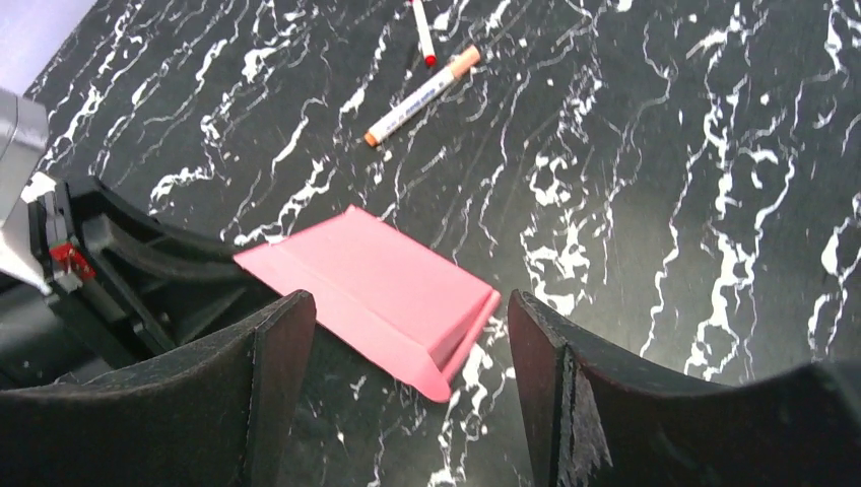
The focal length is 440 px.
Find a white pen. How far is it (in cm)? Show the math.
Location: (464, 61)
Endpoints: (367, 141), (478, 51)
Apparent span = √((478 − 367)² + (141 − 51)²) = 143 px
Physical span ≈ 12.2 cm
Depth = focal length × physical span / apparent span = 440 × 12.2 / 143 = 37.5 cm
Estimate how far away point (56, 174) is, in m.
0.436
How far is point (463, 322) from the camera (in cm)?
26.6
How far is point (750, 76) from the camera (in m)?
0.329
